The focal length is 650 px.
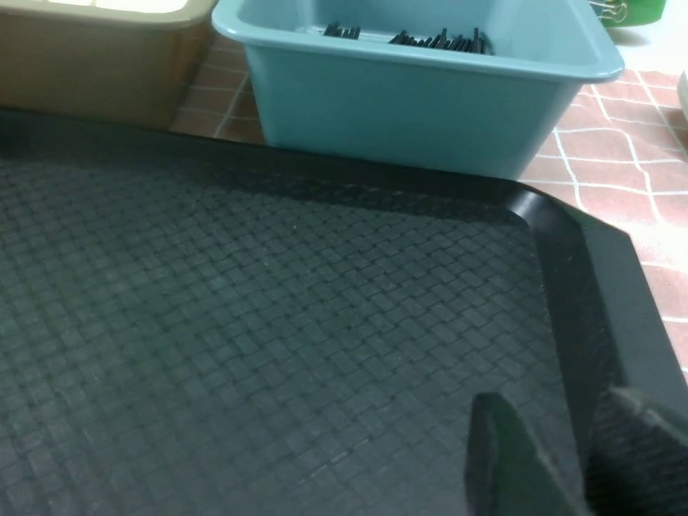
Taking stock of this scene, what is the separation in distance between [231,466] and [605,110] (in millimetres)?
437

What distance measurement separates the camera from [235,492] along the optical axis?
0.800ft

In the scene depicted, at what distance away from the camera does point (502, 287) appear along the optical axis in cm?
35.2

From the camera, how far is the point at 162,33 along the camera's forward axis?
14.44 inches

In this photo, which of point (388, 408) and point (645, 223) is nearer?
point (388, 408)

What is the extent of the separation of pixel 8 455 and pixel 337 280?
171mm

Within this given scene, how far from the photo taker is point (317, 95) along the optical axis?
0.39 m

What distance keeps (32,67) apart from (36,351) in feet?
0.65

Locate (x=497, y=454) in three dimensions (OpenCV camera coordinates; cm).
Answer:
(2.1, 2.7, 8.9)

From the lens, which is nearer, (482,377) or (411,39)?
(482,377)

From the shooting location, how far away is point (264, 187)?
402 mm

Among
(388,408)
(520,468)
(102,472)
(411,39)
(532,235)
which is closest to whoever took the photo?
(520,468)

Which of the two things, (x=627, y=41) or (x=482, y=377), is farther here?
(x=627, y=41)

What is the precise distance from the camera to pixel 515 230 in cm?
39.3

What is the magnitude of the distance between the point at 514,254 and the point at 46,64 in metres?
0.30

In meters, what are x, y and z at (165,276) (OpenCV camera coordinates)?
(-0.092, 0.010, 0.331)

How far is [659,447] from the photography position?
0.09m

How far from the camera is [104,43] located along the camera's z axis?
37.2 cm

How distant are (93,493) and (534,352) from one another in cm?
20.6

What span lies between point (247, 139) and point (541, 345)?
9.48 inches

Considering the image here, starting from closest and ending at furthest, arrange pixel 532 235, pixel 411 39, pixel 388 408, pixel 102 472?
pixel 102 472 < pixel 388 408 < pixel 532 235 < pixel 411 39

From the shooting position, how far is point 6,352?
11.11 inches

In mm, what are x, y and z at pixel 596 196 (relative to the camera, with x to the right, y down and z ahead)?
(165, -41, 435)
